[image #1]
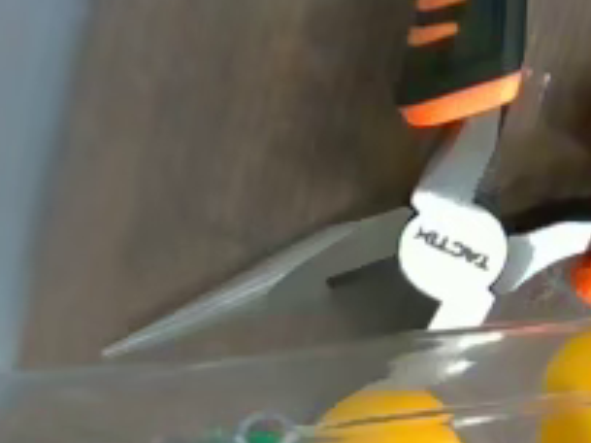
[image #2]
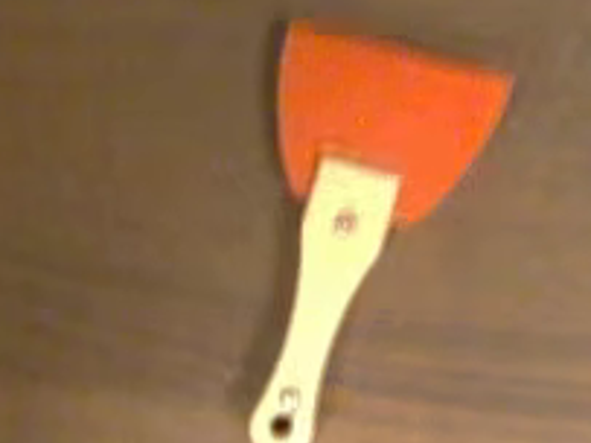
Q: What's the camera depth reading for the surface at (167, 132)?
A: 436 millimetres
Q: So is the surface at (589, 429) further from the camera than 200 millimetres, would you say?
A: yes
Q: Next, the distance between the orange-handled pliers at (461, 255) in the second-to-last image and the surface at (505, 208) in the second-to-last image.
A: 17 millimetres
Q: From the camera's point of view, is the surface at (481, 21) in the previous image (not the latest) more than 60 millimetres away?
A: yes
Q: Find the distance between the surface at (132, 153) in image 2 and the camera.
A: 437 millimetres
